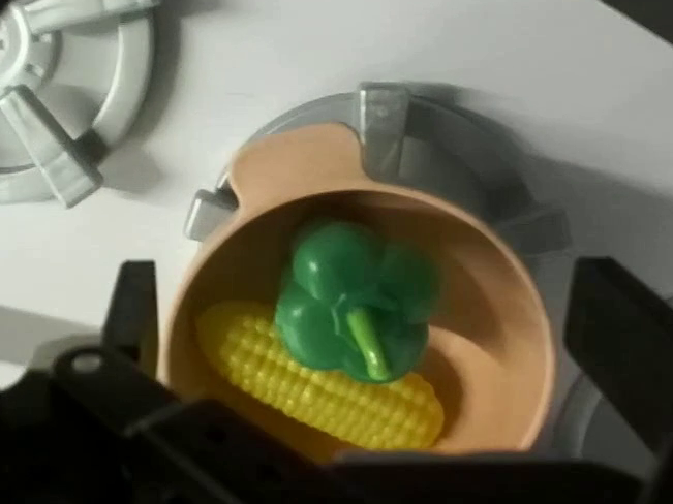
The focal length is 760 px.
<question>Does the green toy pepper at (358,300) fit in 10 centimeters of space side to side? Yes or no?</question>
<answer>Yes.</answer>
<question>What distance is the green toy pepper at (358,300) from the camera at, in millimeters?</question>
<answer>211 millimeters.</answer>
